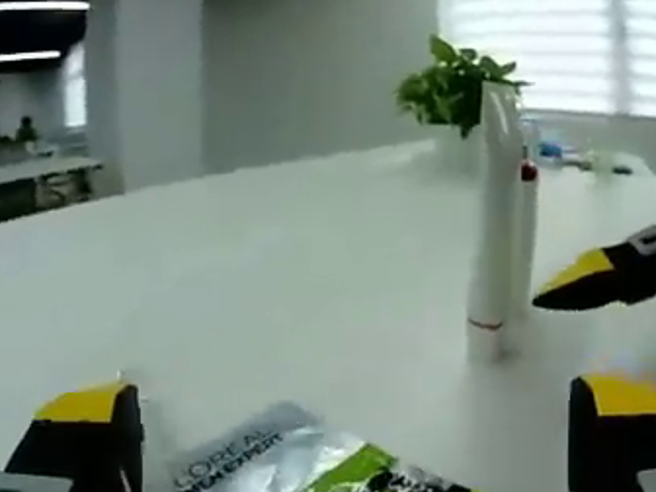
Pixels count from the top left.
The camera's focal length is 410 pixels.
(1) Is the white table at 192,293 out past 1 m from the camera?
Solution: nope
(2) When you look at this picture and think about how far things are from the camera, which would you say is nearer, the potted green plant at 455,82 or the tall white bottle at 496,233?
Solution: the tall white bottle
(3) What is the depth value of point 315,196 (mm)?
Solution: approx. 854 mm
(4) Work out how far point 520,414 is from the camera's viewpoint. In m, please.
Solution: approx. 0.22 m
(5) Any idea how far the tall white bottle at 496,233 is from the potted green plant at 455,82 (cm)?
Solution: approx. 96 cm
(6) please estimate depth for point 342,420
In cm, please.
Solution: approx. 23 cm
